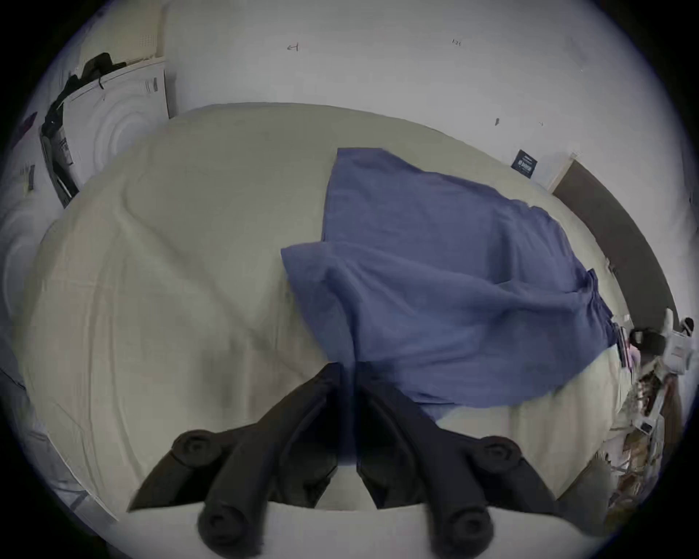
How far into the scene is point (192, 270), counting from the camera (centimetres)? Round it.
14
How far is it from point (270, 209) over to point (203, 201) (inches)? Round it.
3
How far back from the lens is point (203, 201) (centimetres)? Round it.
18
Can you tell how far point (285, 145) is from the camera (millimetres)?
290
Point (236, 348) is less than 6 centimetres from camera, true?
No.
